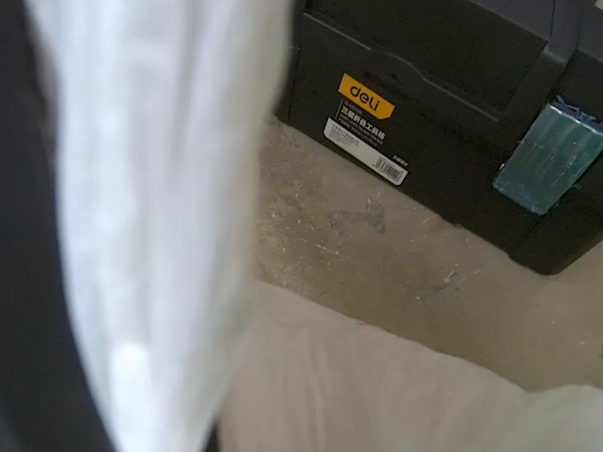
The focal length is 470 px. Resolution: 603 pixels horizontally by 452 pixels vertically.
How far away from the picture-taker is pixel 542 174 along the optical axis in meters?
0.36

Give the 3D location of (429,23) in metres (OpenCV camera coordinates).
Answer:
(0.088, -0.127, 0.354)

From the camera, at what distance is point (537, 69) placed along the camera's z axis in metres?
0.33

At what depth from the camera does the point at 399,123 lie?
411 mm

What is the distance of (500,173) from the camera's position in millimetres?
376

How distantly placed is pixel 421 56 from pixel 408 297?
0.17 m

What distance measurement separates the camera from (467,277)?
1.367 feet

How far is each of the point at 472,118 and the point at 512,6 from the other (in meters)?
0.07

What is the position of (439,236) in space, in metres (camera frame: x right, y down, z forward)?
(0.125, 0.012, 0.439)

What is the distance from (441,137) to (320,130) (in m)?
0.12

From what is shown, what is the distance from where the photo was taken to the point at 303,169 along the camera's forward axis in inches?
17.96

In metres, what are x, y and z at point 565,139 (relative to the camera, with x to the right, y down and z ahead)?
(0.177, -0.051, 0.338)

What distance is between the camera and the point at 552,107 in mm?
334

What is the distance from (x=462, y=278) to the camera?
416 mm

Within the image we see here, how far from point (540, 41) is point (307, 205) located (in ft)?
0.66

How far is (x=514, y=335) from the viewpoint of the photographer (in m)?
0.39

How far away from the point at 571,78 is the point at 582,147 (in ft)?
0.14

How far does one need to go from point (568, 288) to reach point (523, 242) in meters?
0.07
